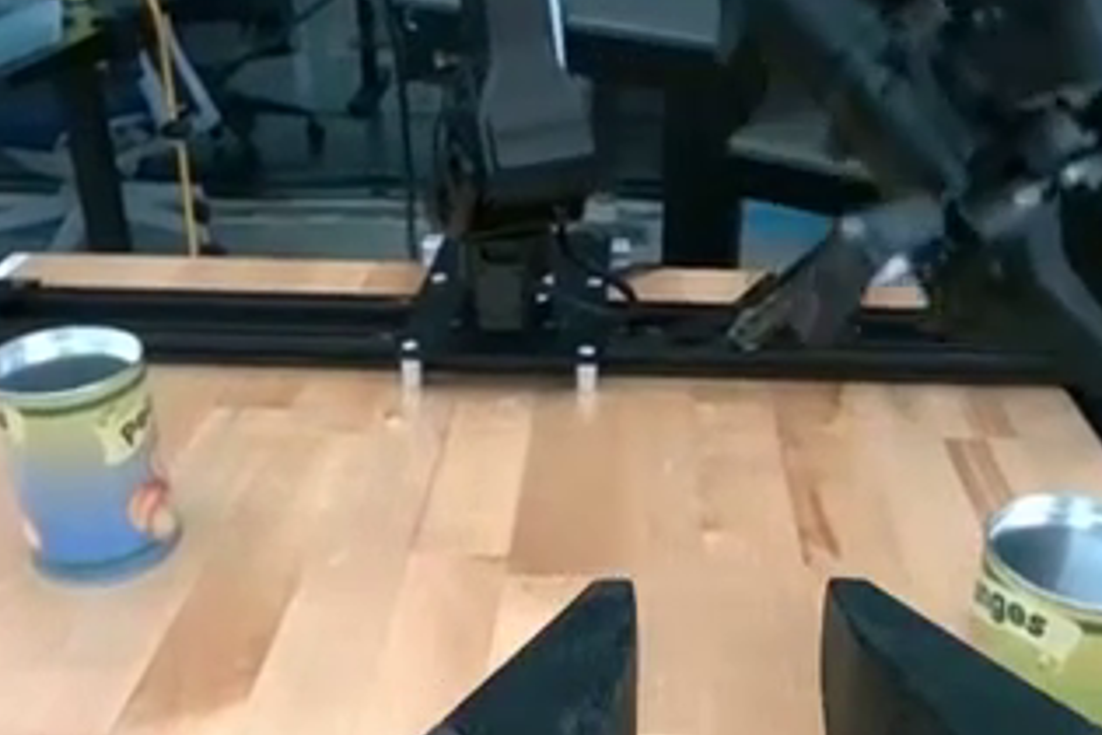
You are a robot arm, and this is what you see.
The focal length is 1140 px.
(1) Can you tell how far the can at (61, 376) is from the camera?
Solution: approx. 50 cm
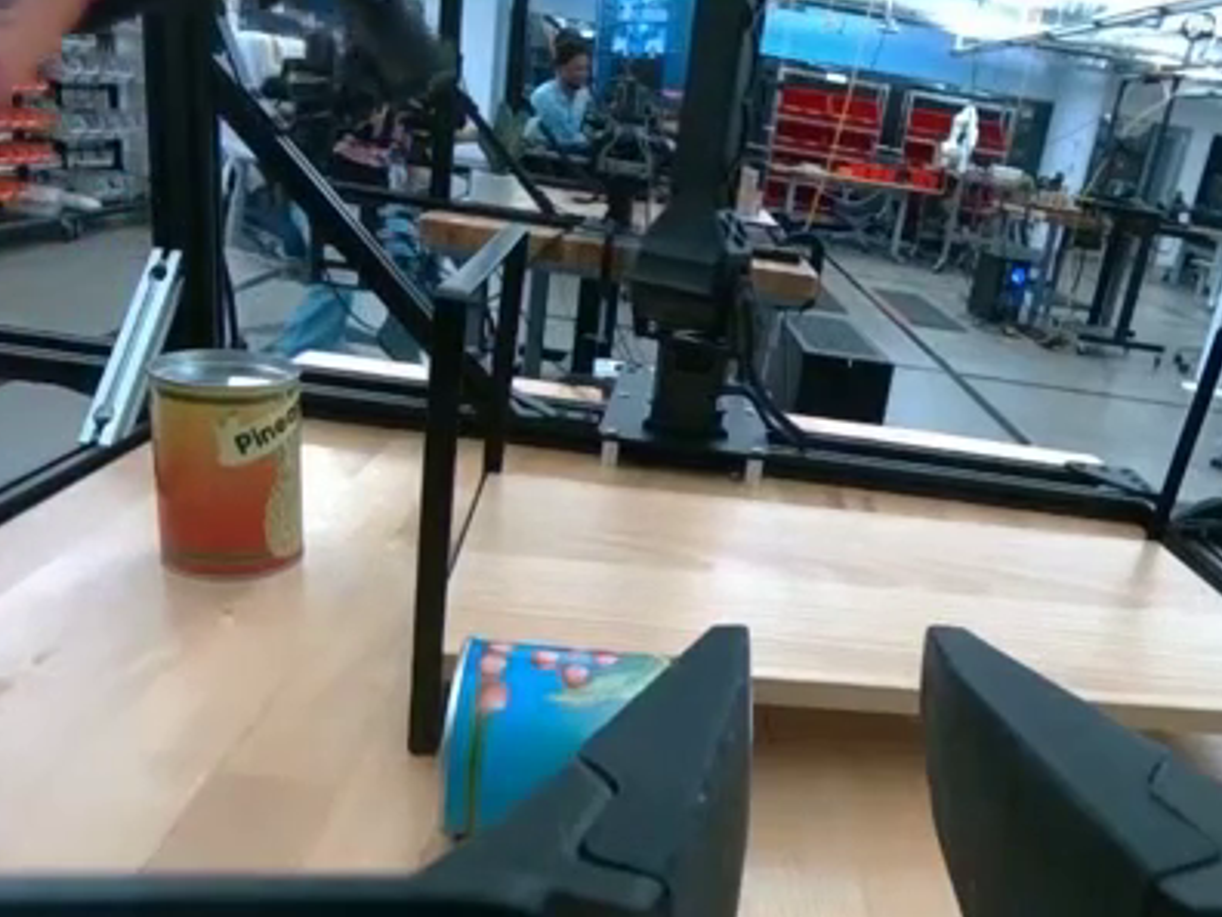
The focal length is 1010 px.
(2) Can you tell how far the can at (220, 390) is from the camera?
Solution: approx. 46 cm
